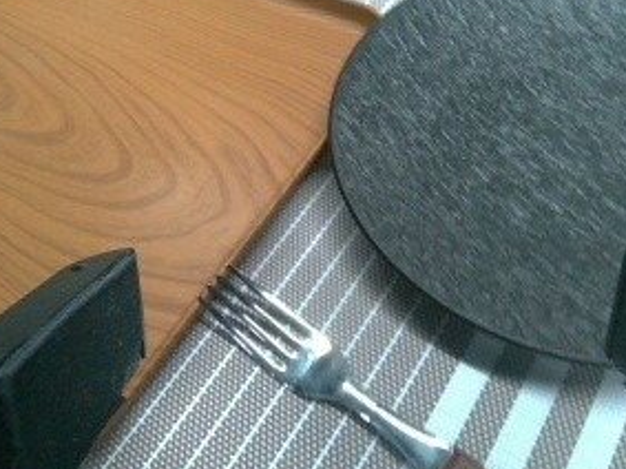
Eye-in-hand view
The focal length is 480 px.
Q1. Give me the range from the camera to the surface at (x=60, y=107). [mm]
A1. 264

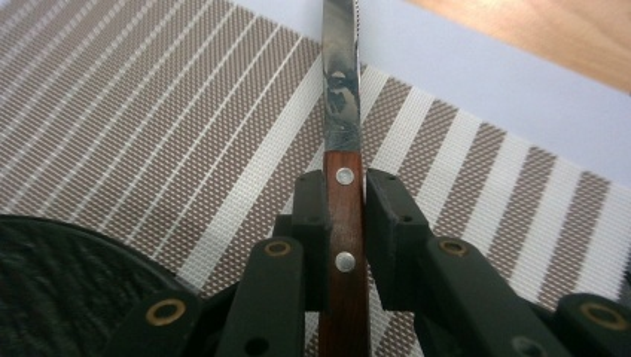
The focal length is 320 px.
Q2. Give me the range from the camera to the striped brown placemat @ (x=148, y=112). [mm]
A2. 143

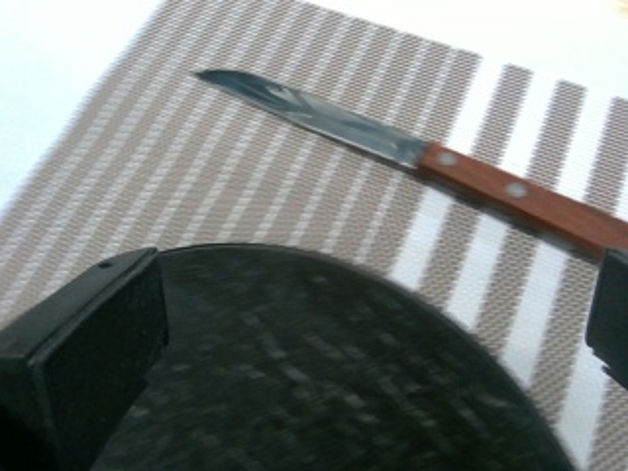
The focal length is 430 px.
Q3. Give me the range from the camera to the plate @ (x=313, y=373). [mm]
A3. 126

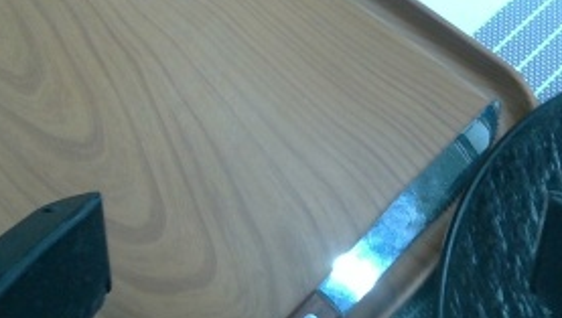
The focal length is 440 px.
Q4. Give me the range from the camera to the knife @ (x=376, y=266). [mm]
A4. 156

